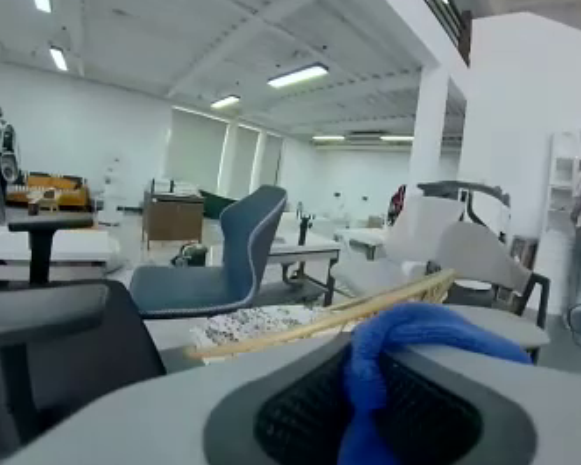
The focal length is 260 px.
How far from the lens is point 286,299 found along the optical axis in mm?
1672

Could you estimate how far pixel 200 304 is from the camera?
861mm

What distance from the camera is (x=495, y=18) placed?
2234 mm

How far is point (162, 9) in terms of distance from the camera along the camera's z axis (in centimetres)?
245.7

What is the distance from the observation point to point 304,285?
1.950 metres

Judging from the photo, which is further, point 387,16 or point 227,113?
point 227,113

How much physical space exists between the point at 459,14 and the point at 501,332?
4238 mm

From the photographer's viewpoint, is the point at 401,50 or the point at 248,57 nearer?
the point at 401,50

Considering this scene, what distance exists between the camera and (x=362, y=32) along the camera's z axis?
91.33 inches

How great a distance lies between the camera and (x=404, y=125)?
4.638 meters

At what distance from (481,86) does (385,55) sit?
133.8 centimetres

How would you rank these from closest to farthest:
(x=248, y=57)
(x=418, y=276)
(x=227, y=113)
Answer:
(x=418, y=276) < (x=248, y=57) < (x=227, y=113)

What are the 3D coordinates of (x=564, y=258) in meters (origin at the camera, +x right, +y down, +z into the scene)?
(2.437, 0.309, 1.623)

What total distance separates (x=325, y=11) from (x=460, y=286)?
111.39 inches

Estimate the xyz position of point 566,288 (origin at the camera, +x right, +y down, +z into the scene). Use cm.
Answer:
(244.0, 59.4, 160.0)

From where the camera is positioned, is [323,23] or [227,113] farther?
[227,113]

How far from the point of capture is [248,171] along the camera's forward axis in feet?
19.015

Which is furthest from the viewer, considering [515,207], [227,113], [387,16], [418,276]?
[227,113]

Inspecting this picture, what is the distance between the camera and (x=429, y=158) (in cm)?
233.9

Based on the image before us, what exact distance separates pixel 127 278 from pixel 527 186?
435.9 cm

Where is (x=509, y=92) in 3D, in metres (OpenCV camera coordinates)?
(2.564, -1.695, 2.222)

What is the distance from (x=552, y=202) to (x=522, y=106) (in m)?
1.228

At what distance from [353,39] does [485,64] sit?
1812mm
